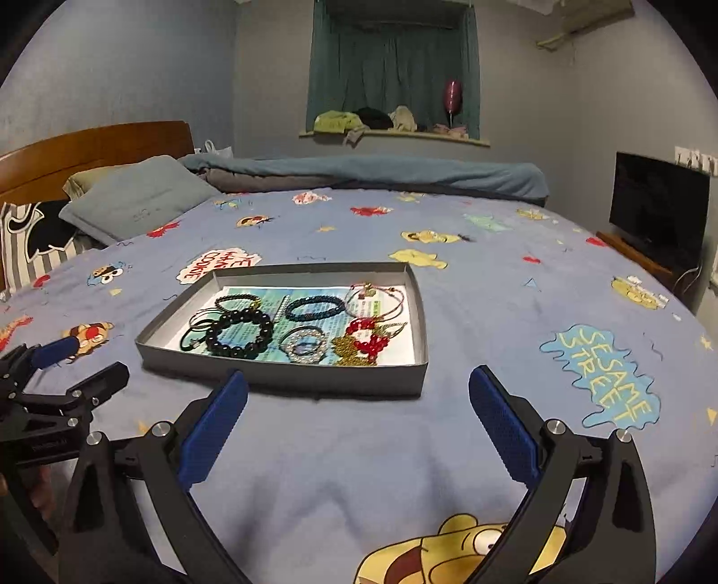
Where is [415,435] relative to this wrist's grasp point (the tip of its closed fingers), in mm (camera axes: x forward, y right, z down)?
(41, 41, 61)

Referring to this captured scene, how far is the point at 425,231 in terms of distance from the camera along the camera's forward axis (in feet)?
1.98

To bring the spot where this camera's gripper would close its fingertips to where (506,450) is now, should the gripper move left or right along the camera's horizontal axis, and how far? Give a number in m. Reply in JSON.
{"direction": "right", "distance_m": 0.048}

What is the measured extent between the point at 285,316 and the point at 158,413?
0.18 metres

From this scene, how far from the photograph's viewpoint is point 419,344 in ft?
0.80

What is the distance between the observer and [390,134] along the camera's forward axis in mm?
1999

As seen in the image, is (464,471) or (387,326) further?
(387,326)

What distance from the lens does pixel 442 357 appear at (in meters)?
0.24

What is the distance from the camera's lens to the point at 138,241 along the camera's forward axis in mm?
585

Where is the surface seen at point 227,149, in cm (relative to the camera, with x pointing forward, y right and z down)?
(178.4, -99.8, -113.2)

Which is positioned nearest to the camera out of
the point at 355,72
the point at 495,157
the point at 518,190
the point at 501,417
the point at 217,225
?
the point at 501,417

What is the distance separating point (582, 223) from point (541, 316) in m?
1.90

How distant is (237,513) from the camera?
0.12 metres

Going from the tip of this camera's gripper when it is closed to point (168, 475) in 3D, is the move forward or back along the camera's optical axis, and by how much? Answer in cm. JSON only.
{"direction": "back", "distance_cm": 8.5}

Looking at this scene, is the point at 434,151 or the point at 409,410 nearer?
the point at 409,410

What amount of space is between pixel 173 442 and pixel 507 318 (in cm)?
33.4

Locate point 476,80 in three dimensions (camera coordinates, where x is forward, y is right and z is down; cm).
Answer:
(161.7, 100.8, -178.4)

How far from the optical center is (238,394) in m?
0.10

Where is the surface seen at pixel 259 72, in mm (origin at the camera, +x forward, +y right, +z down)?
(1757, -852, -1981)

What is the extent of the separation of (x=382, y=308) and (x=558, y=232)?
666 millimetres

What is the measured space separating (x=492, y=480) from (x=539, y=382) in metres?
0.11

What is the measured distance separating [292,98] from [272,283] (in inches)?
89.90

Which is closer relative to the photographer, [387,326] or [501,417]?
[501,417]

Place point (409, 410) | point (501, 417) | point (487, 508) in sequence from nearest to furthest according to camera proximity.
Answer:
point (501, 417), point (487, 508), point (409, 410)

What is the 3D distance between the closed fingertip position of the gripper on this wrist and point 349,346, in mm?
137

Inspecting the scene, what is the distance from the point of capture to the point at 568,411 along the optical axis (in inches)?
6.55

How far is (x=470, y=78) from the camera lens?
5.409 feet
